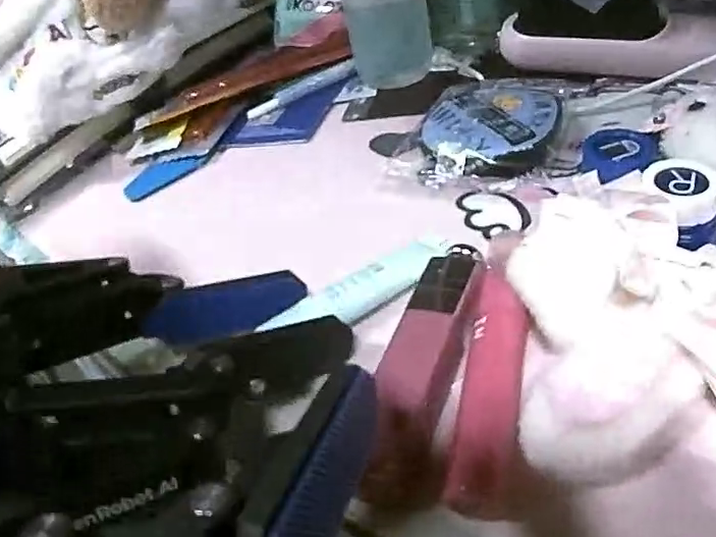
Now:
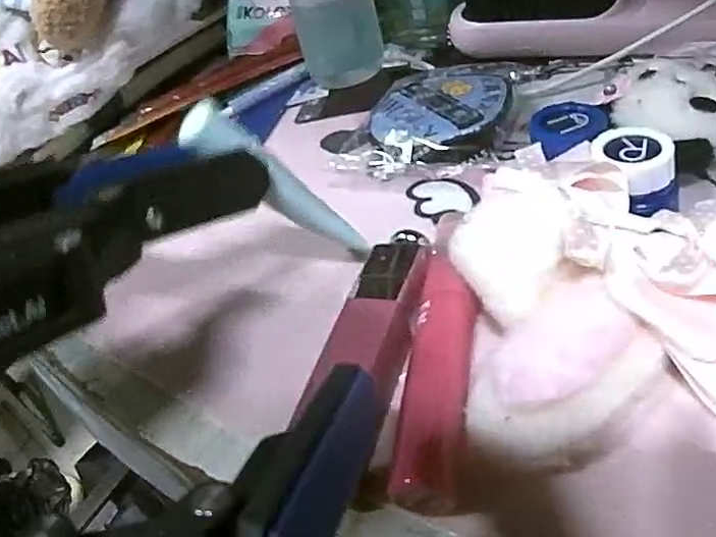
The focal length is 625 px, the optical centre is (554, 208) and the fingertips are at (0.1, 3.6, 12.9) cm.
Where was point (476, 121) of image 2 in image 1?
[527, 138]
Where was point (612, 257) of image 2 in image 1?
[661, 288]
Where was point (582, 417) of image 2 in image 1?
[624, 436]
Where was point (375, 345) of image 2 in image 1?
[432, 356]
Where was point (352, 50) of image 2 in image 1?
[402, 52]
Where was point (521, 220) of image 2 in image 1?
[580, 248]
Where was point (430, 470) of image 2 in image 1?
[483, 477]
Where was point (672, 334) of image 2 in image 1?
[711, 364]
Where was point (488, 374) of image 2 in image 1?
[540, 391]
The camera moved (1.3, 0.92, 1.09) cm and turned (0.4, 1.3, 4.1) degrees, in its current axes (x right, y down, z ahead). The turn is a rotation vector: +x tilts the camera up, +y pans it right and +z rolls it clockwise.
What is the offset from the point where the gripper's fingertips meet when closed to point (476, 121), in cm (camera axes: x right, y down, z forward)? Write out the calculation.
In image 1: (527, 138)
Lens distortion: small
Without the rotation = (527, 138) rotated by (-0.4, -1.3, -4.1) degrees = (508, 145)
Disparity in x = 508 - 476 = 32 px
Pixels from centre = 508 - 554 = -46 px
Depth = (focal length · move right - pixels from centre · move ahead) / disparity = (625 · 1.3 - (-46) · 1.09) / 32 = (812.5 - (-50.14)) / 32 = 862.64 / 32 = 27.0 cm
Right of the camera = (x - centre x) · depth / focal length = (476 - 554) · 27.0 / 625 = -3.4 cm
Down from the camera = (y - centre y) · depth / focal length = (121 - 208) · 27.0 / 625 = -3.8 cm
From the fingertips = (right, down, depth) - fingertips = (-3.4, -3.8, 27.0) - (0.1, 3.6, 12.9) = (-3.5, -7.4, 14.1) cm
Between the fingers? no
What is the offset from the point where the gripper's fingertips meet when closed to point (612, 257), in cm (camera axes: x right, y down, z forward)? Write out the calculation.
In image 1: (661, 288)
Lens distortion: small
Without the rotation = (661, 288) rotated by (-0.4, -1.3, -4.1) degrees = (652, 285)
Disparity in x = 652 - 612 = 40 px
Pixels from centre = 652 - 554 = 98 px
Depth = (focal length · move right - pixels from centre · move ahead) / disparity = (625 · 1.3 - 98 · 1.09) / 40 = (812.5 - 106.82) / 40 = 705.68 / 40 = 17.6 cm
Right of the camera = (x - centre x) · depth / focal length = (612 - 554) · 17.6 / 625 = 1.6 cm
Down from the camera = (y - centre y) · depth / focal length = (257 - 208) · 17.6 / 625 = 1.4 cm
From the fingertips = (right, down, depth) - fingertips = (1.6, 1.4, 17.6) - (0.1, 3.6, 12.9) = (1.5, -2.2, 4.7) cm
Between the fingers? no
